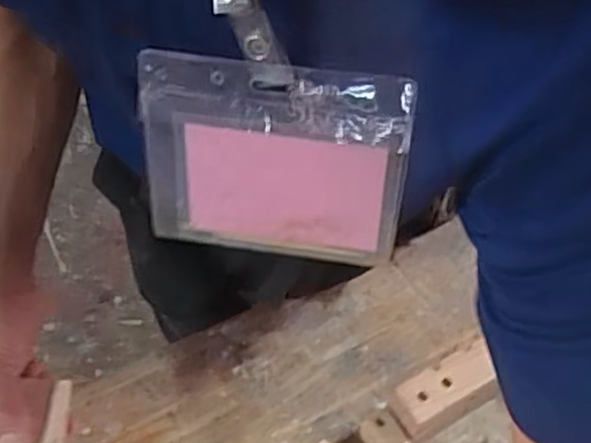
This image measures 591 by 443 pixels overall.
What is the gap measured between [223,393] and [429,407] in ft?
0.674

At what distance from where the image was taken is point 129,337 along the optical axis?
150.1 centimetres

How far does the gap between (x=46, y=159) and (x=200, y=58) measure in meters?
0.318

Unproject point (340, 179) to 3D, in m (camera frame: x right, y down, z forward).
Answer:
(0.017, -0.016, 0.272)

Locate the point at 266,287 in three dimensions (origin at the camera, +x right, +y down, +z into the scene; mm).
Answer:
(-29, 65, 693)

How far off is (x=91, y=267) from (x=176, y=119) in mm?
1338

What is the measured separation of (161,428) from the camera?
27.04 inches

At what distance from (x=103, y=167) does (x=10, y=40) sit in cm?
18.7

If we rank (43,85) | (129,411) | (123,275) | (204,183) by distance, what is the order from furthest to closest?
(123,275) → (129,411) → (43,85) → (204,183)

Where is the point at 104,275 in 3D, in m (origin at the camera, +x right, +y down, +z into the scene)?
(-0.417, 0.118, 1.540)

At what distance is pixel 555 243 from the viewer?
26.2 cm

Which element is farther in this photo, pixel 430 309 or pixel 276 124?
pixel 430 309

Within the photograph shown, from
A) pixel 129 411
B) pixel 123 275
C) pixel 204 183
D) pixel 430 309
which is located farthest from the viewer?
pixel 123 275

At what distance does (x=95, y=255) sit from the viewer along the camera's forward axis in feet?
5.109

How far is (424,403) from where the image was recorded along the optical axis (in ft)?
2.121

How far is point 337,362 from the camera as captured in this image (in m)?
0.742

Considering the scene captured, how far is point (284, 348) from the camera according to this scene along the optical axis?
2.448 ft

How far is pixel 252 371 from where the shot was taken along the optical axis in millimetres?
726

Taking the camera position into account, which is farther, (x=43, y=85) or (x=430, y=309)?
(x=430, y=309)

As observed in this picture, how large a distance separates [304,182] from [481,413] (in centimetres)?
51.2

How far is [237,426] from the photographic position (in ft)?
2.258

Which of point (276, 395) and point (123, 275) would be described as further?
point (123, 275)

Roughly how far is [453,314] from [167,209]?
55.0 cm
